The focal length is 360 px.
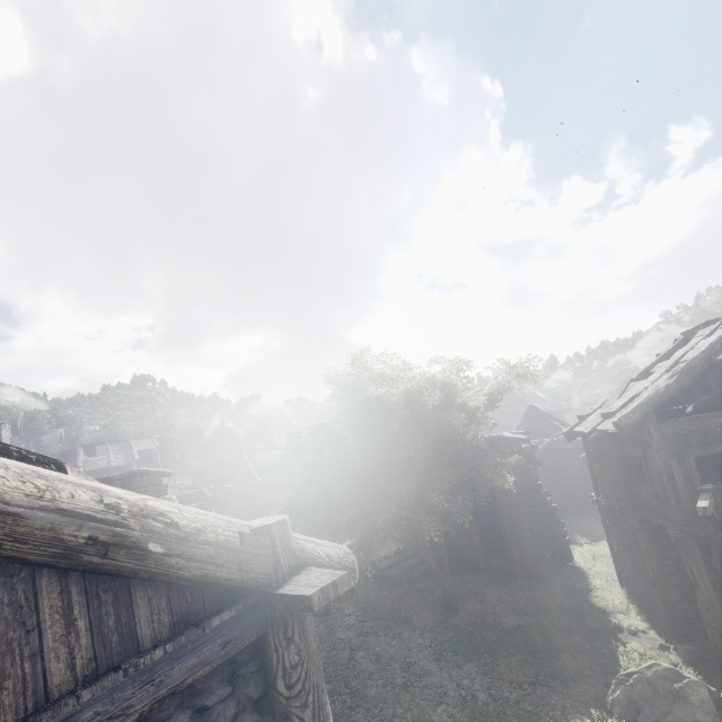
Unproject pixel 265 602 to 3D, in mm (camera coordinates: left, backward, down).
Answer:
(801, -3033, 2033)

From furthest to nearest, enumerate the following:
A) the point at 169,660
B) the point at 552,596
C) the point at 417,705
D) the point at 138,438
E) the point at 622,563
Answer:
the point at 138,438
the point at 552,596
the point at 622,563
the point at 417,705
the point at 169,660

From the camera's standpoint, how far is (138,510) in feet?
8.32

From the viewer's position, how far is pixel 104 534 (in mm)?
2320

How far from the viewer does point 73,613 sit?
7.30 ft

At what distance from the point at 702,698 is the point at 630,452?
6185 mm

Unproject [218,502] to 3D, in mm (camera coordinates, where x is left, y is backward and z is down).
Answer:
(11680, -29547, 11588)

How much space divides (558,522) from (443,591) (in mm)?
8459

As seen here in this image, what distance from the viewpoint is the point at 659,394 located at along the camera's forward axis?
10820 millimetres

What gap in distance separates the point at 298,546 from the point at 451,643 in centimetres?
1267

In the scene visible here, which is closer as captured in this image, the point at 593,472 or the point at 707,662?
the point at 707,662

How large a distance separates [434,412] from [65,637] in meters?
12.0

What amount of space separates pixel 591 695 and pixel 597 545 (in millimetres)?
14848

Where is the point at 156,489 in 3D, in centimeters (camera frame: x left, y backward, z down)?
(825, -1454, 516)

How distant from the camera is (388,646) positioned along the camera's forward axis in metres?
12.8

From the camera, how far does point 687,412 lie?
12.4 metres

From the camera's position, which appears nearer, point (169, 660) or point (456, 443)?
point (169, 660)

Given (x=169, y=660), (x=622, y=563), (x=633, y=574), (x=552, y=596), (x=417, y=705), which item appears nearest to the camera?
(x=169, y=660)

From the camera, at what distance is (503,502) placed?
60.4ft

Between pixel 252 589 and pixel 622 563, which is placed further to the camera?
pixel 622 563

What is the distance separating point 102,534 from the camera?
231cm

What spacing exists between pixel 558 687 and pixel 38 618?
1299 centimetres

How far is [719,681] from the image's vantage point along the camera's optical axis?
9.26m
